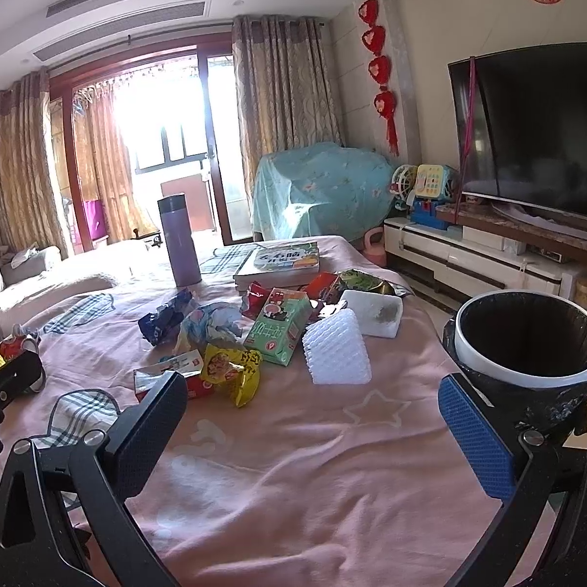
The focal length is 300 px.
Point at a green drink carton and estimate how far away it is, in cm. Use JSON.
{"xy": [275, 334], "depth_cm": 32.1}
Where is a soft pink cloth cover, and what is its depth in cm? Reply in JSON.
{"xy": [311, 484], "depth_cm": 18.3}
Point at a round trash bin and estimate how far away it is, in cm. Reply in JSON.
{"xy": [531, 349], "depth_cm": 34.4}
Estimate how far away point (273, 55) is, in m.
2.00
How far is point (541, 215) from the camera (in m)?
0.95
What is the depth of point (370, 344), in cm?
34.0
